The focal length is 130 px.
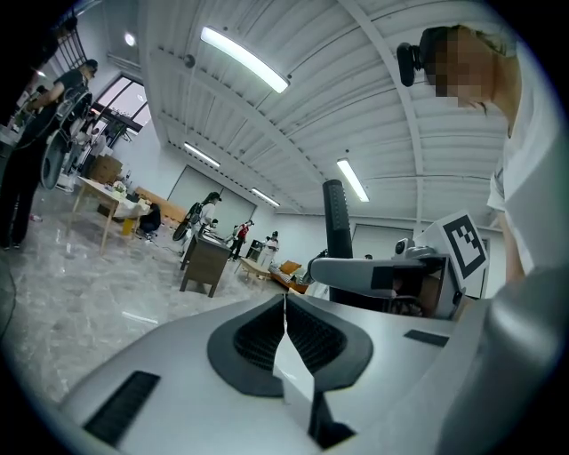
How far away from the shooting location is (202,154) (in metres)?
3.198

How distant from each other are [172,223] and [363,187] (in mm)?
5668

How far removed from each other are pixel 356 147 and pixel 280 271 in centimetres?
395.0

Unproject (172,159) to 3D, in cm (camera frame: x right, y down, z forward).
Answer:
(-397.7, -245.0, 363.4)

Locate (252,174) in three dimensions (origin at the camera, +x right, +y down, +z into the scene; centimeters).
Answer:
(-96.9, -167.2, 395.1)

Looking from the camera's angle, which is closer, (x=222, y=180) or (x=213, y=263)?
(x=213, y=263)

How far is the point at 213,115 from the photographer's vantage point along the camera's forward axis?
2095 millimetres

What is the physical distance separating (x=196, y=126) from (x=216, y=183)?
89.44 inches

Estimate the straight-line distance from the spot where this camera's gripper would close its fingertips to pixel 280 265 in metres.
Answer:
5.007

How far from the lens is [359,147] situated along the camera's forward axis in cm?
180.8

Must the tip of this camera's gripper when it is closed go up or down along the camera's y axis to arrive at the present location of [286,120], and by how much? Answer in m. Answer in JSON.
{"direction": "up", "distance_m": 1.823}

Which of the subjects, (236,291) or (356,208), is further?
(356,208)

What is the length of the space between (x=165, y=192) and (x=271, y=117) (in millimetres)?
4439

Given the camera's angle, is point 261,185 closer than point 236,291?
No

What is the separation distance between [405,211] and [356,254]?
1696 mm

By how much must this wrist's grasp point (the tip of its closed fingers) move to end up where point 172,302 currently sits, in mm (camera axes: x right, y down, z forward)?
(-1228, 765, 1001)

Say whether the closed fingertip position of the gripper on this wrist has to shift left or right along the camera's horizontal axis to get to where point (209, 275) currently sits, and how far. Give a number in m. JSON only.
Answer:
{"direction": "left", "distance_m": 1.005}

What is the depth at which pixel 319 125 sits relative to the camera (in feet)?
5.701

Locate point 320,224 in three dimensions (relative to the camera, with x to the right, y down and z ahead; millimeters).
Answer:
(1263, -136, 4569)

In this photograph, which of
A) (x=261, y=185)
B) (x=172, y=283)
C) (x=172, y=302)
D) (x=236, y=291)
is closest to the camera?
(x=172, y=302)

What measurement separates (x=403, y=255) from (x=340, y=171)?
9.487 ft

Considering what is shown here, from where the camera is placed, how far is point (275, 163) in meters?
3.185

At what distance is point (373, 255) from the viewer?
3.051m

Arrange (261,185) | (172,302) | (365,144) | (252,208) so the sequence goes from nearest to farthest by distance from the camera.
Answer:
(172,302), (365,144), (261,185), (252,208)

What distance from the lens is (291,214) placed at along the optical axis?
223.00 inches

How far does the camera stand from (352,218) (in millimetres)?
3866

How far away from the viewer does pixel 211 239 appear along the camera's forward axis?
1830mm
